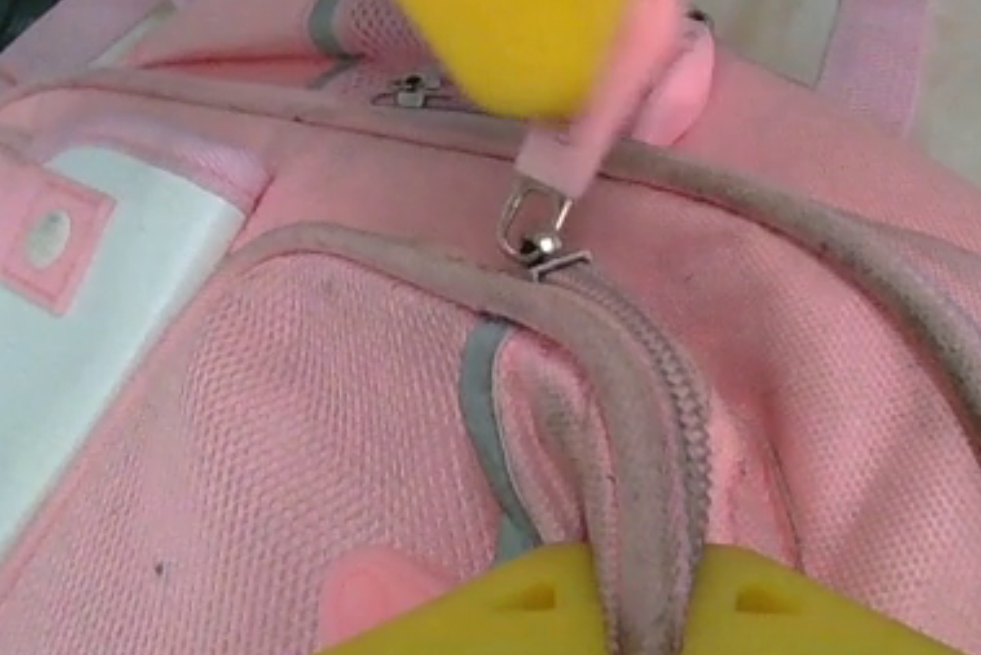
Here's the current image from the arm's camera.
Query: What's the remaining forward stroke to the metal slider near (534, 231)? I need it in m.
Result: 0.062 m
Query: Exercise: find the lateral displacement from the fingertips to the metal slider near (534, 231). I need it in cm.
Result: 1.6 cm left
